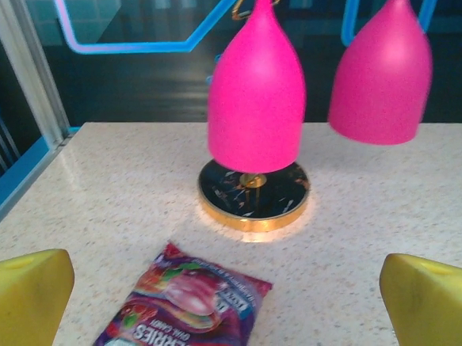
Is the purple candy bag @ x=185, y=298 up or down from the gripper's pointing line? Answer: In the gripper frame, pointing straight at the purple candy bag @ x=185, y=298 requires the gripper to move down.
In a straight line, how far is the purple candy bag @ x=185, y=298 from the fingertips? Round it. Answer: The fingertips are 8 inches from the purple candy bag @ x=185, y=298.
